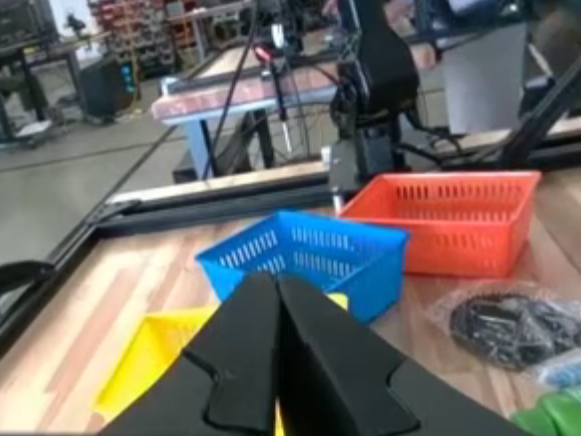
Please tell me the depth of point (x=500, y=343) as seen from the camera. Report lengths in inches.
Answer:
Around 18.2in.
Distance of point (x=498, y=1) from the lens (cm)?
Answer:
Looks like 43.1cm.
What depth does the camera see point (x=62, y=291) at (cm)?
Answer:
Around 70.5cm.
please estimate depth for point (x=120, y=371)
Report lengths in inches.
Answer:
I'd say 16.7in.
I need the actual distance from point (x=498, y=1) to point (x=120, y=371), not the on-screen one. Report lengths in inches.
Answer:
Looks like 13.6in.
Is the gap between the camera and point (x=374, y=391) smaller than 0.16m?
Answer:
yes
